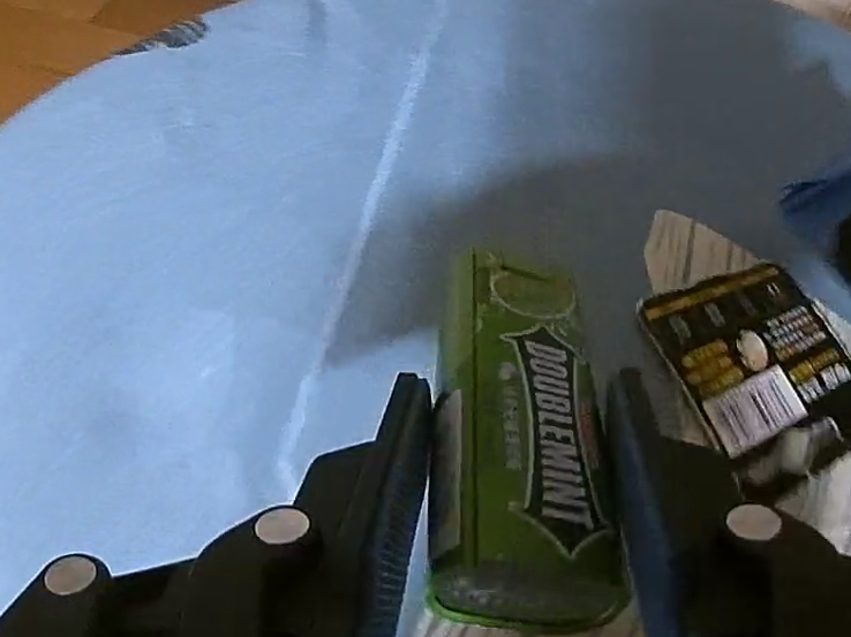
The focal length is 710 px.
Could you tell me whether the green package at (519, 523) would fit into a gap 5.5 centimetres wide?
Yes
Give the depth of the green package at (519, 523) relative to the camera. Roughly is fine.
Roughly 9 centimetres
